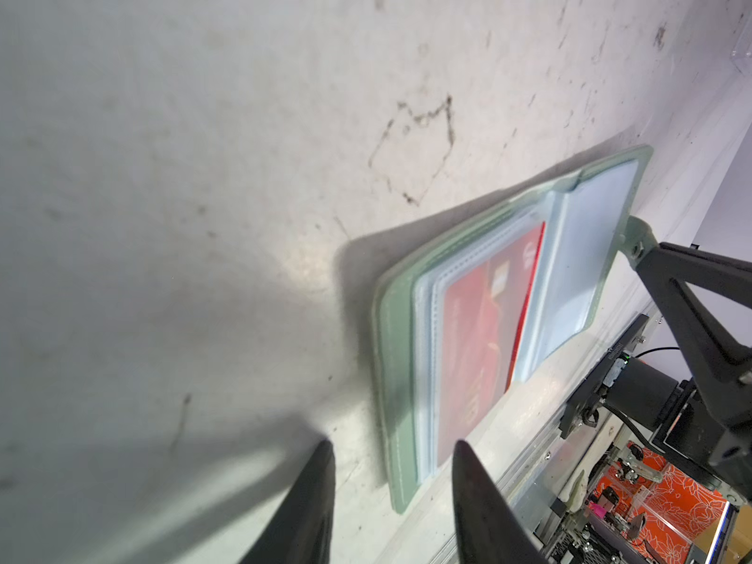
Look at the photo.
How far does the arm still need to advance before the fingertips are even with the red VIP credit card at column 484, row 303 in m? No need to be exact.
0.03 m
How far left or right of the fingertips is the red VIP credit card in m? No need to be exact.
right: 0.03 m
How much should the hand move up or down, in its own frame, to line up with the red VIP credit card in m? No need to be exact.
up: 0.03 m
